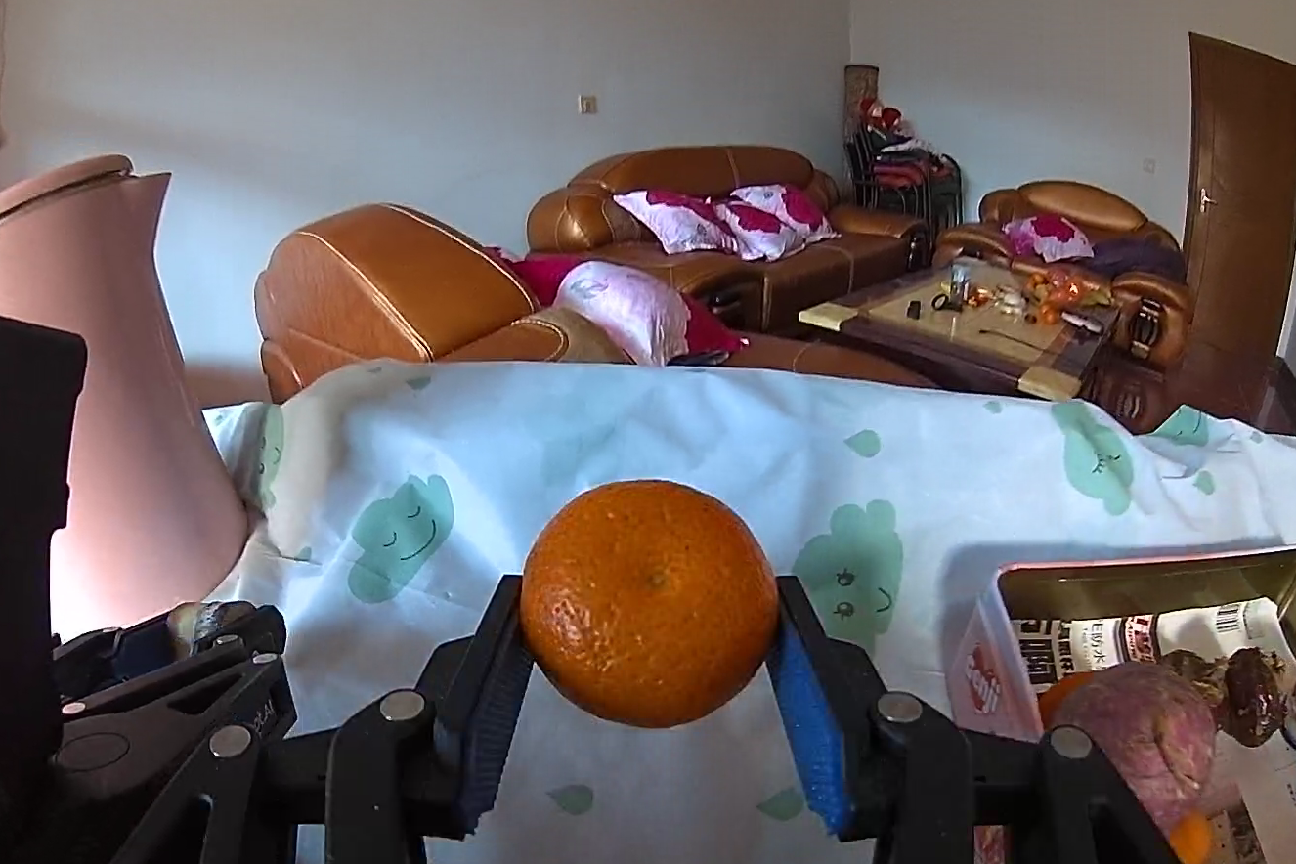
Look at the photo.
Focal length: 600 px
**Question:** Quick check: width of the orange @ x=646, y=598? Roughly is fine.
**Answer:** 44 millimetres.

**Question:** In this picture, how far from the camera is the orange @ x=646, y=598? Roughly is fine.
**Answer:** 92 millimetres.

